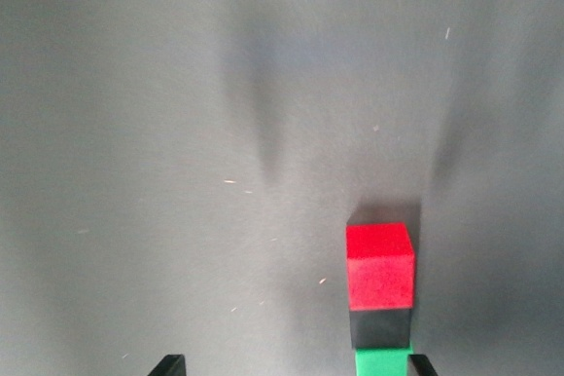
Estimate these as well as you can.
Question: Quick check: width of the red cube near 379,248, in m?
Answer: 0.032 m

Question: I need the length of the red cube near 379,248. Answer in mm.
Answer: 46 mm

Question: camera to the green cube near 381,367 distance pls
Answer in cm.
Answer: 21.4 cm

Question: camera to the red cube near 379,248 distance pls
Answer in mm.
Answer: 187 mm

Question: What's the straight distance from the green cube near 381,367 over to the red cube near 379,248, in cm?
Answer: 7.4 cm

